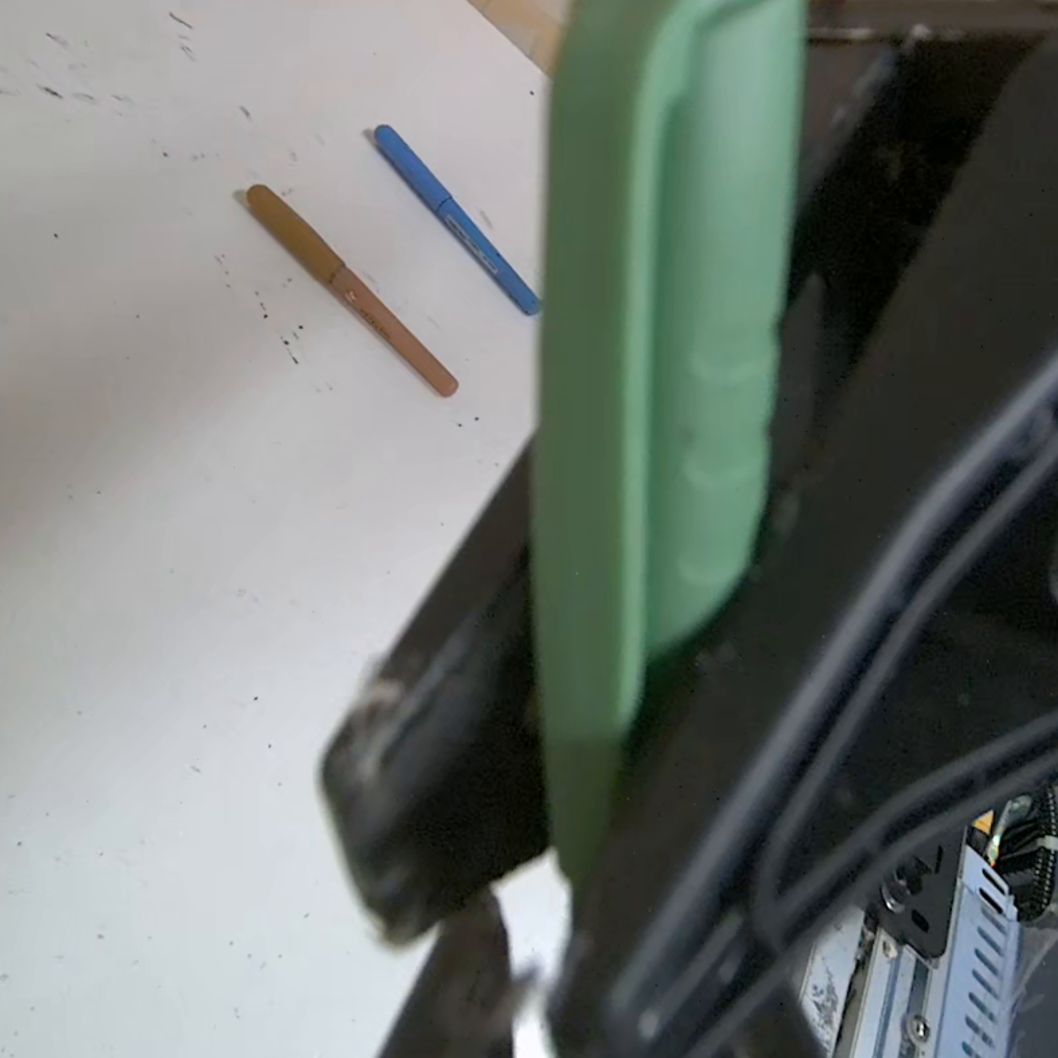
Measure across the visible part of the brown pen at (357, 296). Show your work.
Physical size: about 14.3 cm
Edges: (249, 188), (454, 393)
Apparent size = sqrt((454 - 249)^2 + (393 - 188)^2) = 290 px
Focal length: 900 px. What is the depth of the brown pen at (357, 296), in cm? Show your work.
Depth = focal length * physical size / apparent size = 900 * 14.3 / 290 = 44.4 cm
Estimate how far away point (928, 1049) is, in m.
0.395
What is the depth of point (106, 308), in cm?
38.7
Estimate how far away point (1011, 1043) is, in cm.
41.9
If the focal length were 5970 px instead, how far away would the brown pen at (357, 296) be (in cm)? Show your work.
Depth = focal length * physical size / apparent size = 5970 * 14.3 / 290 = 294.4 cm
